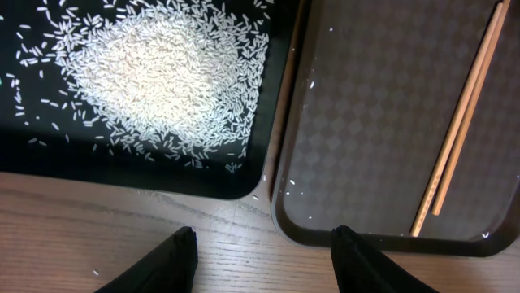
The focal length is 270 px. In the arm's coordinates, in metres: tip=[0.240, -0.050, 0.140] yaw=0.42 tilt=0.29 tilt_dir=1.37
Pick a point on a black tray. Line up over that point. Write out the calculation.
Black tray: pixel (66, 161)
Going straight down, the gripper lands at: (232, 149)
Offset right in the image ≈ -0.135 m
Offset up in the image ≈ -0.005 m
Image right, in the arm's axes = (cos(yaw), sin(yaw)) = (cos(0.42), sin(0.42)) = (0.913, 0.408)
Image up, in the arm's axes = (-sin(yaw), cos(yaw)) = (-0.408, 0.913)
Move = offset right · image right + offset up · image up = -0.135 · (0.913, 0.408) + (-0.005) · (-0.408, 0.913) = (-0.121, -0.060) m
New position = tip + move = (0.240, -0.050) + (-0.121, -0.060) = (0.119, -0.110) m
Length of the move = √((-0.121)² + (-0.060)²) = 0.135 m
Lined up before moving (within 0.02 m)? 0.135 ≥ 0.02, so no
